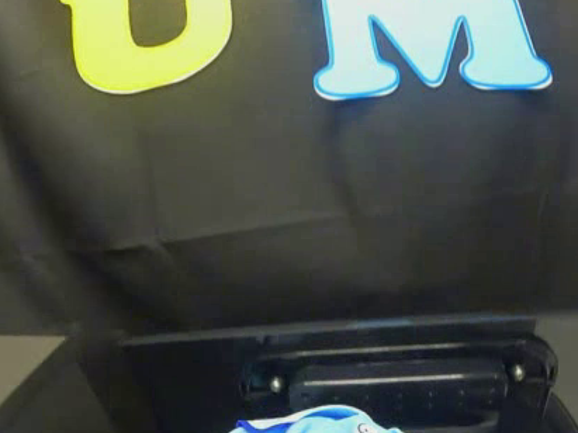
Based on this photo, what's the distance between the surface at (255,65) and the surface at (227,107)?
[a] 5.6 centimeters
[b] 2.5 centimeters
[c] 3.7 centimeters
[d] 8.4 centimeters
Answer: [d] 8.4 centimeters
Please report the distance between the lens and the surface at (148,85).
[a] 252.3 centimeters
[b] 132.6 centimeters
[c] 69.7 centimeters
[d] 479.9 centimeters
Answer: [c] 69.7 centimeters
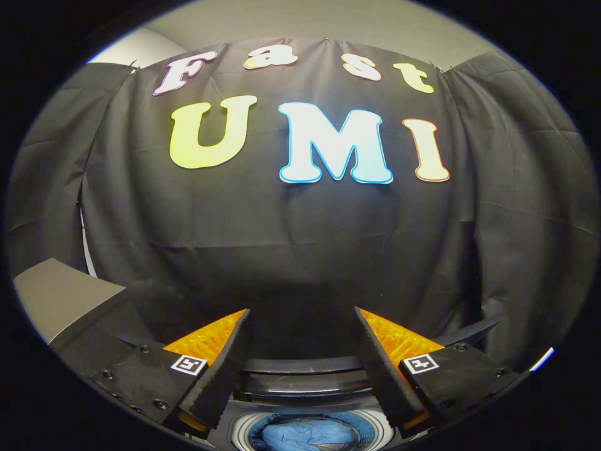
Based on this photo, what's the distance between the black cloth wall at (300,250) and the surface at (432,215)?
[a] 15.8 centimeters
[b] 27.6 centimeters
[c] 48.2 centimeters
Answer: [c] 48.2 centimeters
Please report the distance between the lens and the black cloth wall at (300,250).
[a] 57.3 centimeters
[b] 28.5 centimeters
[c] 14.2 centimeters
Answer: [a] 57.3 centimeters
